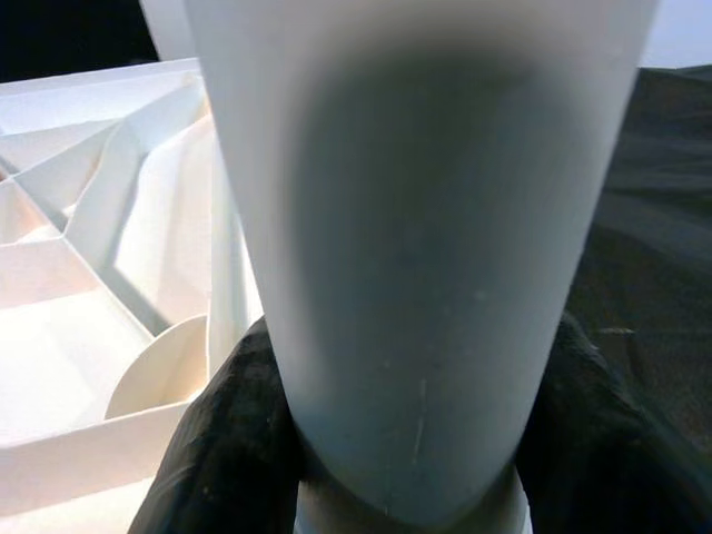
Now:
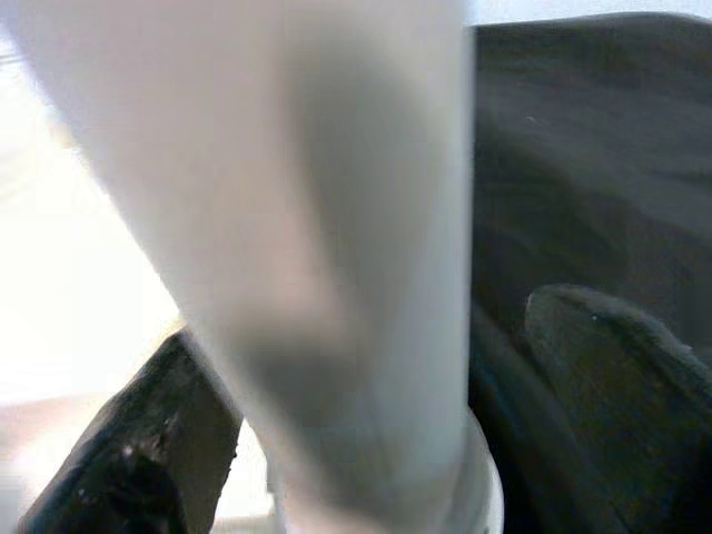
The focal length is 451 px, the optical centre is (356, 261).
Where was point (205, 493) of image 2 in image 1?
on the gripper
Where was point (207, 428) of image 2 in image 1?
on the gripper
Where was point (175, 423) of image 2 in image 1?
on the gripper
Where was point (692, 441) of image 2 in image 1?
on the gripper
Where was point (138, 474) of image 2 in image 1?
on the gripper
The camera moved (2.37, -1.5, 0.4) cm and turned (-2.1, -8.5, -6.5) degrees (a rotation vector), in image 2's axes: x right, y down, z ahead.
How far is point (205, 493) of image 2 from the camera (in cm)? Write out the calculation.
Same point in image 1: it moves with the camera, so can't triangulate
Depth by eye ≈ 7.3 cm
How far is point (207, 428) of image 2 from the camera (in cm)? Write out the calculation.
Same point in image 1: it moves with the camera, so can't triangulate
Depth by eye ≈ 7.5 cm
